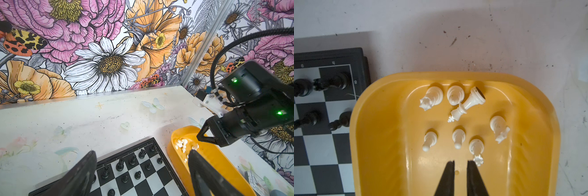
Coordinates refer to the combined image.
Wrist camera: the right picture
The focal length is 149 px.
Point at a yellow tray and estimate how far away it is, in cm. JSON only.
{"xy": [380, 127], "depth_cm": 14.6}
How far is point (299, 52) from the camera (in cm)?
17.9
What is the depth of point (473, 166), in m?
0.086
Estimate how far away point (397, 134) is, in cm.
17.6
